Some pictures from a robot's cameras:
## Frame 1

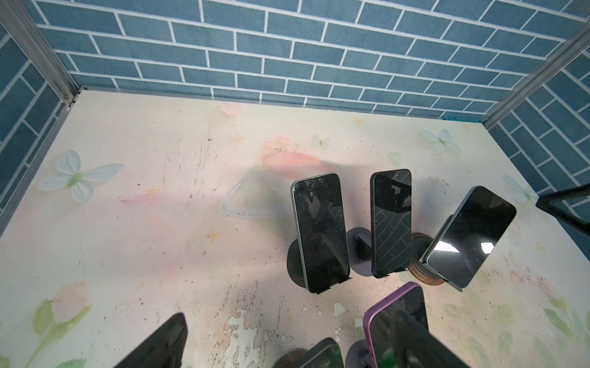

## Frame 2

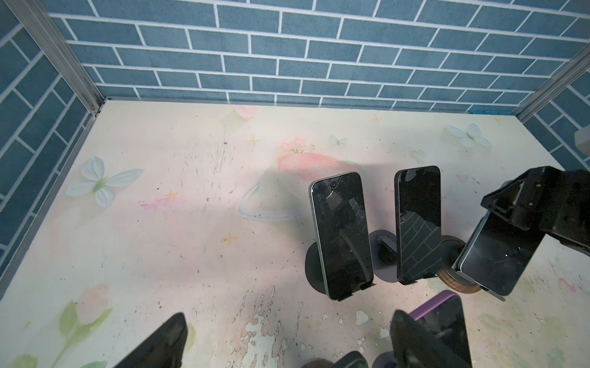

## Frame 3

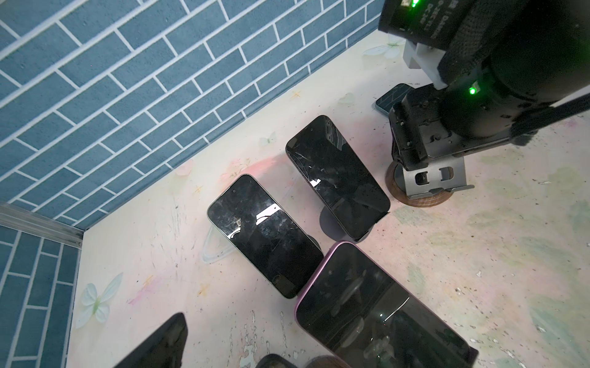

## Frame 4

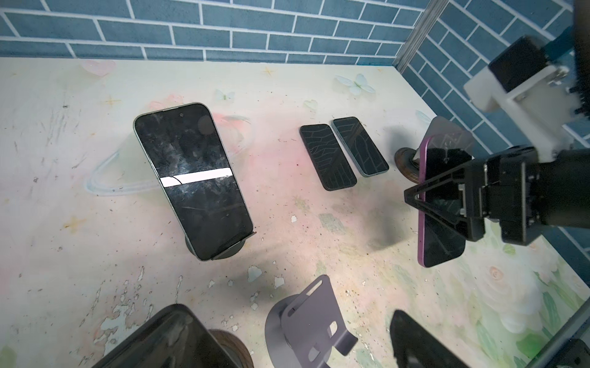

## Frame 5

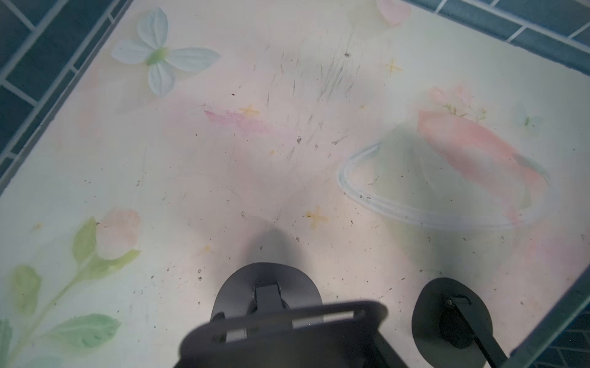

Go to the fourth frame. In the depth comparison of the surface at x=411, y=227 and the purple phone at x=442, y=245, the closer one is the purple phone at x=442, y=245.
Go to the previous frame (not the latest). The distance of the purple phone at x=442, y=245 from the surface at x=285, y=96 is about 411 millimeters.
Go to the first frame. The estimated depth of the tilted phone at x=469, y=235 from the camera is 329 millimeters.
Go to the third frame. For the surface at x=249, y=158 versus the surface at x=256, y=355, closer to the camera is the surface at x=256, y=355.
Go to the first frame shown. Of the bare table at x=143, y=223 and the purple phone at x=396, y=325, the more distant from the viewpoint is the bare table.
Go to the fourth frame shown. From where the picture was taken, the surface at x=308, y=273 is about 298 millimeters away.
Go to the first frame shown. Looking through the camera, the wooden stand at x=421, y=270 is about 382 millimeters away.
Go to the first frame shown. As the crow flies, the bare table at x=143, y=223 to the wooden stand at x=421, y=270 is 495 millimeters.
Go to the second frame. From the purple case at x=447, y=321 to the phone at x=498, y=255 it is 185 millimeters.
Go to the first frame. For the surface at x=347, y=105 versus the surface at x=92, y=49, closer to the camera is the surface at x=92, y=49.
